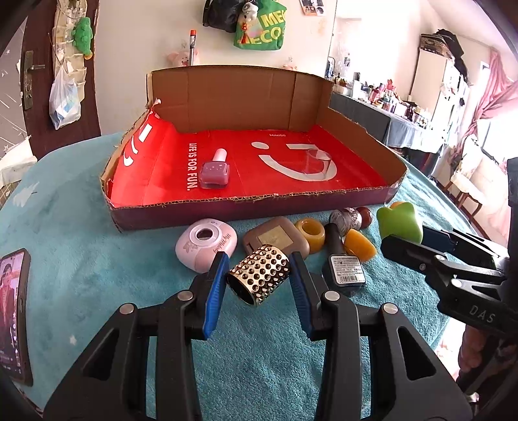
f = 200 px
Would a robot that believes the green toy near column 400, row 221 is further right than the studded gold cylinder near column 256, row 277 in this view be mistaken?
No

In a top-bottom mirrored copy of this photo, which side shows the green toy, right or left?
Right

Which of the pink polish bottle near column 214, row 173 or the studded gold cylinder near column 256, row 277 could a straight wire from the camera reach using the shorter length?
The studded gold cylinder

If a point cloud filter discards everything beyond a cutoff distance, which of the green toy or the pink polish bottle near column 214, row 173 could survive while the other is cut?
The green toy

